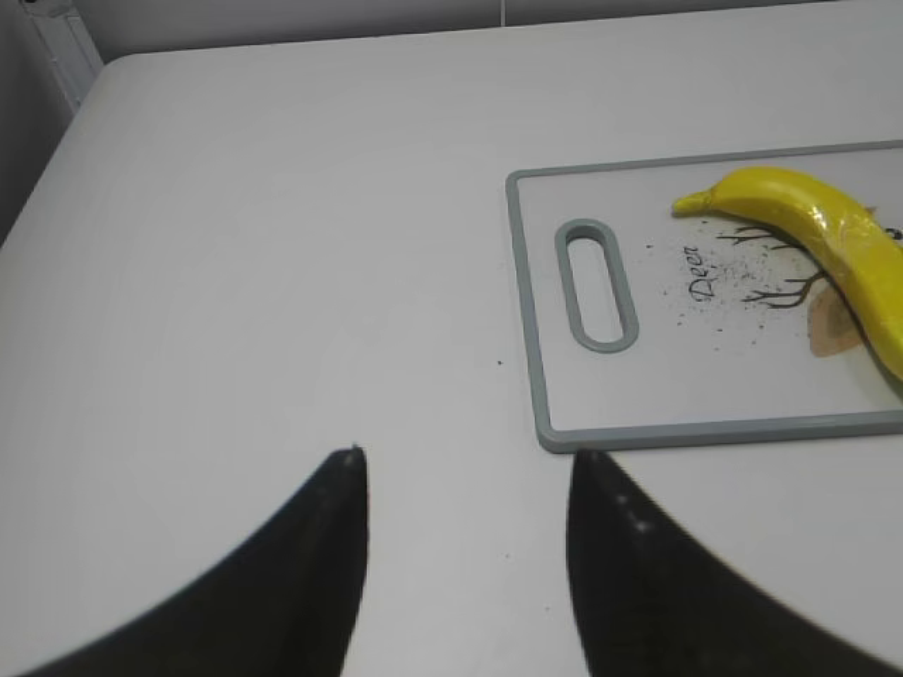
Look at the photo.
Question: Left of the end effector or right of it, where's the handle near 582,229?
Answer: Right, no doubt.

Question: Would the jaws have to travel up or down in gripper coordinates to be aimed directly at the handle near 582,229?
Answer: Move down.

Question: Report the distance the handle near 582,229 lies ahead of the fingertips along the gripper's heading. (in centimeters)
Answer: Roughly 35.4 centimeters ahead of the tips.

